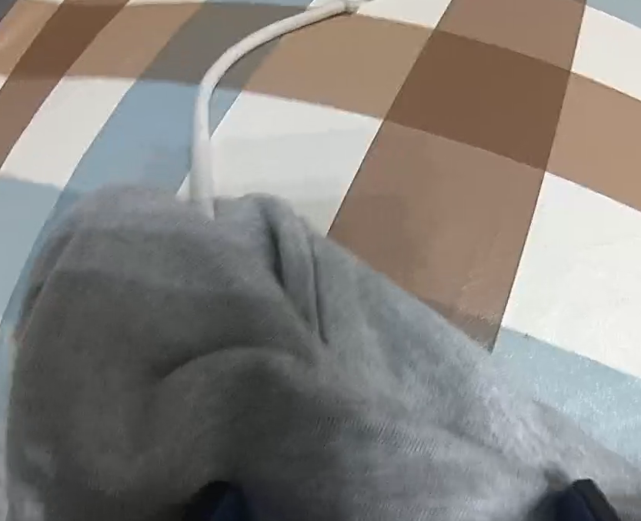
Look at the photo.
Q1. between pixel (487, 365) and pixel (3, 342) which is further from camera
A1. pixel (3, 342)

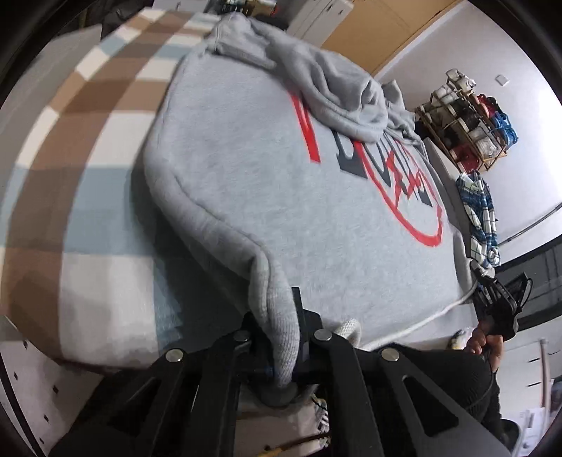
Q2. between pixel (149, 299) and pixel (193, 262) which is further from camera
A2. pixel (193, 262)

